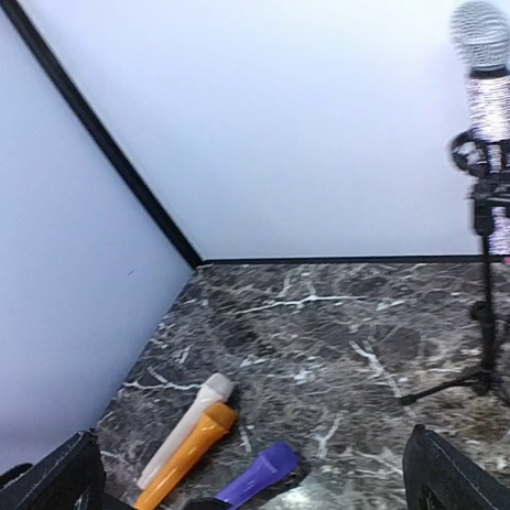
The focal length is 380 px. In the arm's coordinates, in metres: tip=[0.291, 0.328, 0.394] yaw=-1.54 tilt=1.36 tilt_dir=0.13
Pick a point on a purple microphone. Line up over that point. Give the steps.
Purple microphone: at (277, 462)
Where the gripper would land: below the picture
Offset right in the picture ≈ -0.134 m
Offset up in the picture ≈ 0.143 m
Picture right, in the arm's axes = (cos(yaw), sin(yaw)) = (cos(-1.54), sin(-1.54)) = (0.031, -1.000)
Picture up, in the arm's axes = (-sin(yaw), cos(yaw)) = (1.000, 0.031)
Move = offset right * picture right + offset up * picture up = -0.134 * (0.031, -1.000) + 0.143 * (1.000, 0.031) = (0.139, 0.138) m
New position = tip + move = (0.291, 0.328) + (0.139, 0.138) = (0.430, 0.466) m
Length of the move = sqrt(0.139^2 + 0.138^2) = 0.196 m
Lined up already (within 0.02 m)? 0.196 >= 0.02, so no
